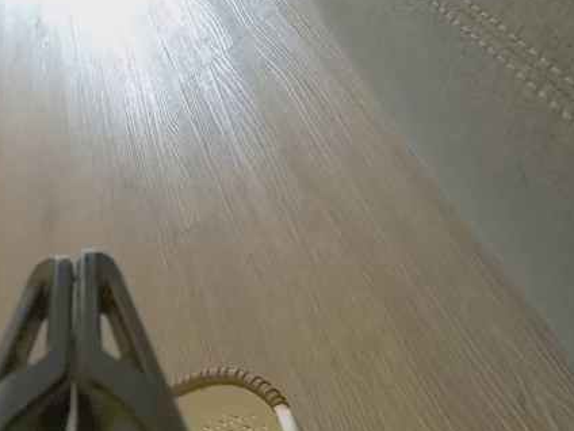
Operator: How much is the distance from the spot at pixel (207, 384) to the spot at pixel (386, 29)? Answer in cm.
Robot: 26.3cm.
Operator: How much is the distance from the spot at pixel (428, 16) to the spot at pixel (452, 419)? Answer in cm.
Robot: 33.8cm.
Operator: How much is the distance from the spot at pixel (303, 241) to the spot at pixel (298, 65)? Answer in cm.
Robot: 27.3cm.
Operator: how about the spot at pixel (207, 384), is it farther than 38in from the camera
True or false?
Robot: False.
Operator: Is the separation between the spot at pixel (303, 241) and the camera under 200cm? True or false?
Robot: True.
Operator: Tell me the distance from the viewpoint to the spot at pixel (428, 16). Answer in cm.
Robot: 33.6cm.
